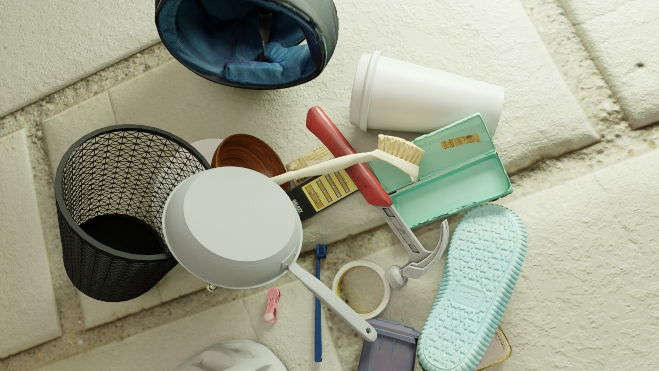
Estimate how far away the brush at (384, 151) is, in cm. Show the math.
Edges: (270, 178), (418, 174)
Actual size parallel to the image plane ≈ 22.5 cm
Size in pixels = √((418 − 270)² + (178 − 174)²) = 148 px
Focal length ≈ 470 px
Distance = focal length × actual size / size in pixels = 470 × 22.5 / 148 = 71.5 cm
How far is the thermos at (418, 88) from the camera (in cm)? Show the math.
Edges: (352, 85), (498, 122)
Actual size parallel to the image plane ≈ 23.9 cm
Size in pixels = √((498 − 352)² + (122 − 85)²) = 151 px
Distance = focal length × actual size / size in pixels = 470 × 23.9 / 151 = 74.4 cm
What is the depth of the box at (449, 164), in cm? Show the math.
Edges: (384, 189), (494, 144)
Actual size parallel to the image plane ≈ 18.4 cm
Size in pixels = √((494 − 384)² + (189 − 144)²) = 119 px
Distance = focal length × actual size / size in pixels = 470 × 18.4 / 119 = 72.7 cm
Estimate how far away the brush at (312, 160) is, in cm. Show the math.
Edges: (291, 183), (334, 157)
Actual size parallel to the image plane ≈ 8.7 cm
Size in pixels = √((334 − 291)² + (183 − 157)²) = 50 px
Distance = focal length × actual size / size in pixels = 470 × 8.7 / 50 = 81.8 cm
